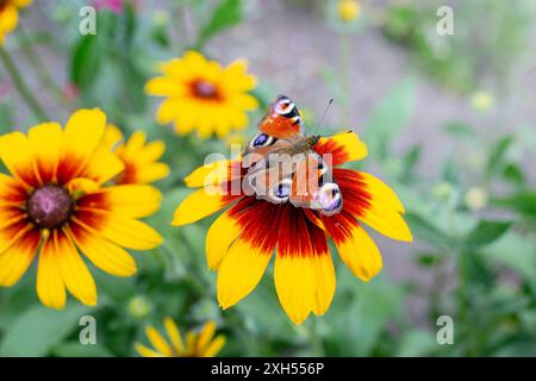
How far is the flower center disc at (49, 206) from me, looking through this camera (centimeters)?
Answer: Its depth is about 43.2 centimeters.
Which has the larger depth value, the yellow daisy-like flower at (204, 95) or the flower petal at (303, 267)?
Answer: the yellow daisy-like flower
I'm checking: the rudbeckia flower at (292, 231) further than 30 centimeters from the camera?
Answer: yes
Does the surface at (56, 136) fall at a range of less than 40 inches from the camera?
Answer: yes
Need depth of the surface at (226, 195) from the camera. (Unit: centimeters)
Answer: Depth: 41.1 centimeters.
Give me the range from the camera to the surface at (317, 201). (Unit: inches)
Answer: The depth is 14.9 inches.
